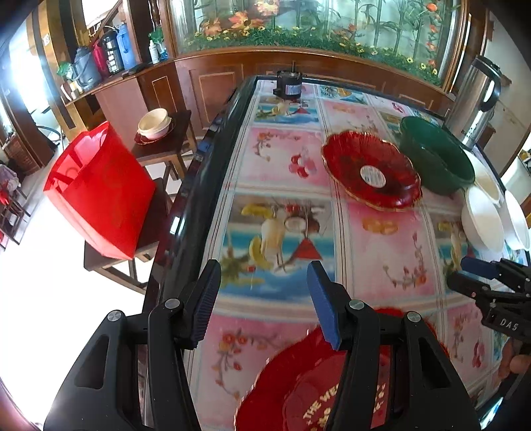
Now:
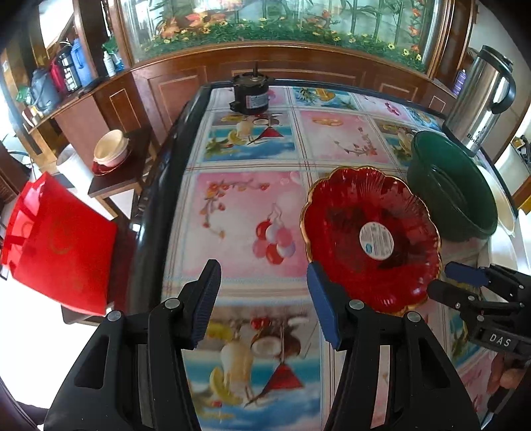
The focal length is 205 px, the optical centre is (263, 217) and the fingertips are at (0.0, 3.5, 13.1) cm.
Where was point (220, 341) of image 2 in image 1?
[262, 218]
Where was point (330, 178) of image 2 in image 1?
[340, 134]
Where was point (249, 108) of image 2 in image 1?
[287, 94]
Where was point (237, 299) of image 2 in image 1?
[276, 193]
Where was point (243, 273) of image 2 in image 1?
[281, 179]
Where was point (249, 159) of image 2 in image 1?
[286, 123]
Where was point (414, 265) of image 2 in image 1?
[400, 192]
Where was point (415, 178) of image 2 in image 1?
[404, 145]
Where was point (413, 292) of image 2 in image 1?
[397, 204]
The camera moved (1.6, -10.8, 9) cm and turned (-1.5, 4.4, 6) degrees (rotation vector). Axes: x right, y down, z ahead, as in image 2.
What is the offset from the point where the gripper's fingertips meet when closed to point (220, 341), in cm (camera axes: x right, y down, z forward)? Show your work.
Match in image 1: (262, 218)
Lens distortion: too large to triangulate
Estimated depth ≈ 14.6 cm
Right of the camera ≈ -3.6 cm
Down from the camera ≈ 10.4 cm
From the fingertips = (right, down, depth) - fingertips = (-3.6, 10.4, 14.6) - (0.0, 3.5, 13.1) = (-3.6, 6.9, 1.5) cm
Between the fingers? no
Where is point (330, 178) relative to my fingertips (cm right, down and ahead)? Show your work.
Match in image 1: (340, 134)
Lens distortion: too large to triangulate
Estimated depth ≈ 20.2 cm
Right of the camera ≈ 6.9 cm
Down from the camera ≈ -4.0 cm
From the fingertips = (right, down, depth) - fingertips = (6.9, -4.0, 20.2) - (0.0, 3.5, 13.1) = (6.9, -7.5, 7.1) cm
Between the fingers? no
